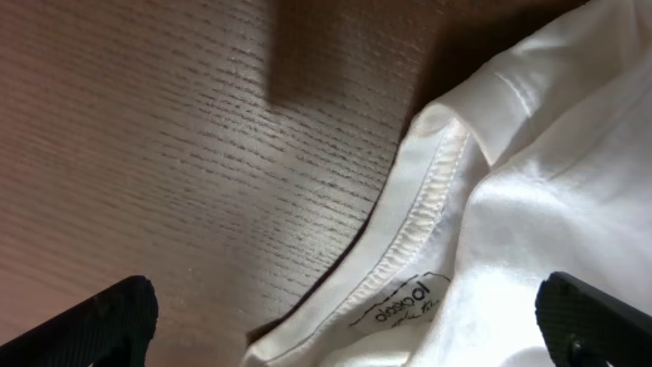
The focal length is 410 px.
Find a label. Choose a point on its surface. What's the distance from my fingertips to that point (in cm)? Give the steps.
Where the fingertips would meet: pixel (343, 296), depth: about 9.5 cm
Label: pixel (407, 307), depth: about 17.0 cm
Ahead = object depth - fingertip depth = 17.0 - 9.5 = 7.5 cm
Right of the fingertips: about 2.6 cm
Down from the fingertips: about 3.1 cm
Total distance = sqrt(ahead^2 + right^2 + down^2) = sqrt(7.5^2 + 2.6^2 + 3.1^2) = 8.5 cm
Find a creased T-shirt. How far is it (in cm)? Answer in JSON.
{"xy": [568, 171], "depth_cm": 11.1}
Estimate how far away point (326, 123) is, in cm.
14.1
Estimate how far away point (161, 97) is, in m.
0.14
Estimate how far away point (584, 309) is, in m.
0.08
